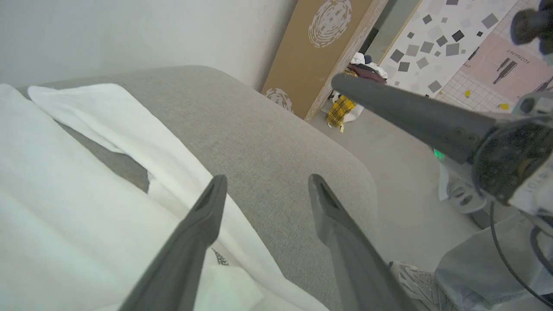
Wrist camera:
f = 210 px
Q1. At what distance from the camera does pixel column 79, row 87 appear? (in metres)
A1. Approx. 0.27 metres

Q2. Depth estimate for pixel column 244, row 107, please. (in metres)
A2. Approx. 0.38 metres

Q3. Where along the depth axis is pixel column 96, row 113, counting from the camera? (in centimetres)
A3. Approx. 24 centimetres

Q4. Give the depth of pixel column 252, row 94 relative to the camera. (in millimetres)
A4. Approx. 434 millimetres

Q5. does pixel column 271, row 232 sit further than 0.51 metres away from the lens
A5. Nope

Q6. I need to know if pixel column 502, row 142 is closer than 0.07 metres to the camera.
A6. Nope

